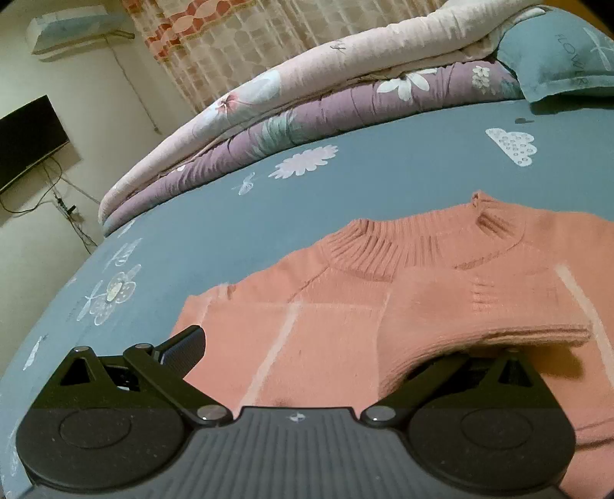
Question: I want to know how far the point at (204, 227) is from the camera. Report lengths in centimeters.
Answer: 52.5

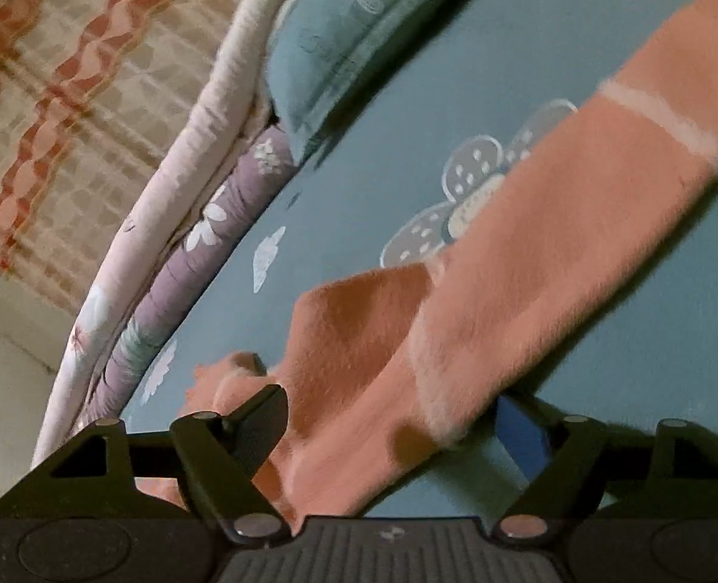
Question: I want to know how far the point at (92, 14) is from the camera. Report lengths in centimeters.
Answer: 169.4

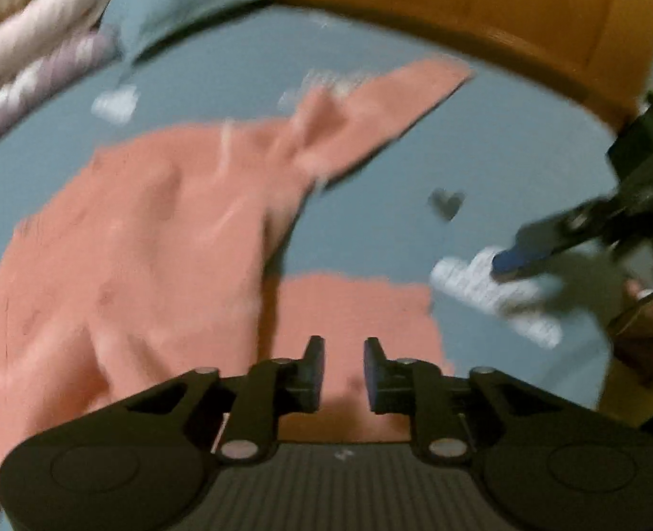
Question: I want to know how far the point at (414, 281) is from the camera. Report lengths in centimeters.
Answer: 27.6

